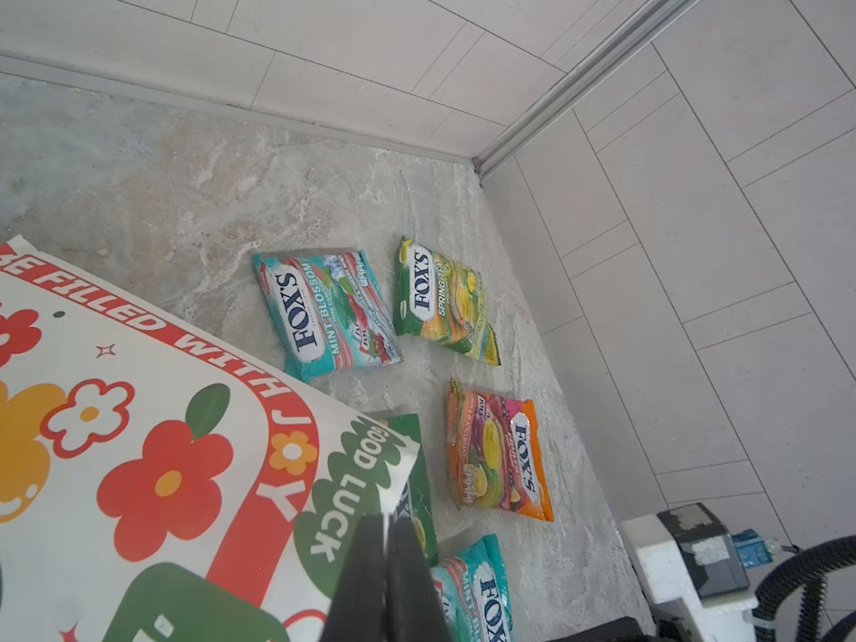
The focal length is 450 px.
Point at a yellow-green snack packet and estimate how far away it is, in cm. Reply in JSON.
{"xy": [441, 311], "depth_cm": 60.3}
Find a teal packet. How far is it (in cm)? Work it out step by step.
Pixel: (333, 323)
Opposite edges: (311, 255), (345, 368)
Apparent span = sqrt((345 - 311)^2 + (368 - 255)^2) = 118 px
True span ≈ 12.2 cm
Depth = focal length * true span / apparent span = 450 * 12.2 / 118 = 46.5 cm
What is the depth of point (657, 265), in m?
0.66
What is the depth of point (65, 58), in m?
0.46
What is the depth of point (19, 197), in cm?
37.4
